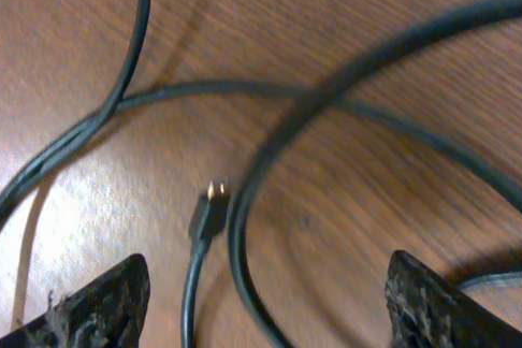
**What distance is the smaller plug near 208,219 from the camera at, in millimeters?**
146

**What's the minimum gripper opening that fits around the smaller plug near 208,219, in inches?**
0.6

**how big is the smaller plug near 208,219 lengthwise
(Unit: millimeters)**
28

